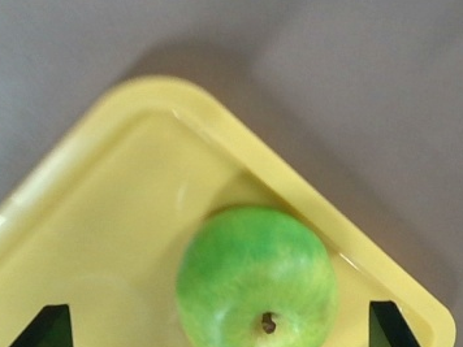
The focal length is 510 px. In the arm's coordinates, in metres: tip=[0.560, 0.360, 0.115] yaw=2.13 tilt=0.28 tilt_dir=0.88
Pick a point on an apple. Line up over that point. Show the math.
Apple: pixel (256, 291)
Going straight down, the gripper lands at: (211, 163)
Offset right in the picture ≈ 0.017 m
Offset up in the picture ≈ -0.035 m
Picture right, in the arm's axes = (cos(yaw), sin(yaw)) = (cos(2.13), sin(2.13)) = (-0.531, 0.848)
Picture up, in the arm's axes = (-sin(yaw), cos(yaw)) = (-0.848, -0.531)
Move = offset right × picture right + offset up × picture up = 0.017 × (-0.531, 0.848) + (-0.035) × (-0.848, -0.531) = (0.021, 0.033) m
Target = tip + move = (0.560, 0.360) + (0.021, 0.033) = (0.581, 0.393) m
Distance to move = √(0.021² + 0.033²) = 0.039 m
Lined up to begin with (within 0.02 m)? 0.039 ≥ 0.02, so no
